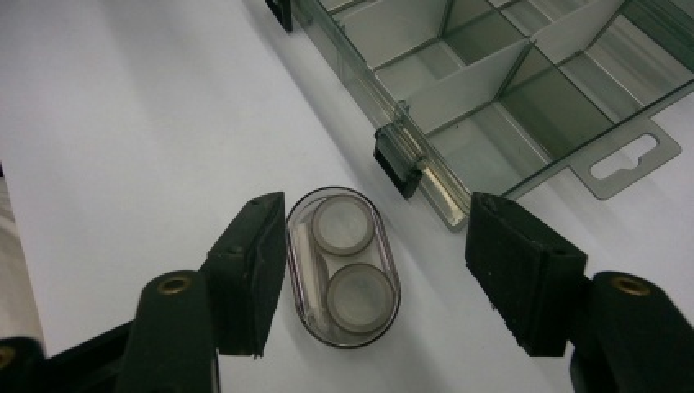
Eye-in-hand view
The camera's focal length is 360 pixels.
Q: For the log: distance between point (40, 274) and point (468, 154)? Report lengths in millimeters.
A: About 204 mm apart.
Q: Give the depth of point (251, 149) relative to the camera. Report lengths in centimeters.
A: Somewhere near 17.7 cm.
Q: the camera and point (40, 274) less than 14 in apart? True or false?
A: True.
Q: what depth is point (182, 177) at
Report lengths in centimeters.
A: Roughly 17.2 cm.
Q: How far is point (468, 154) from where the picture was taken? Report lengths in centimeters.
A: Somewhere near 17.3 cm.
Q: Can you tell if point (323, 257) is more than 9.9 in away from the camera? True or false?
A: False.
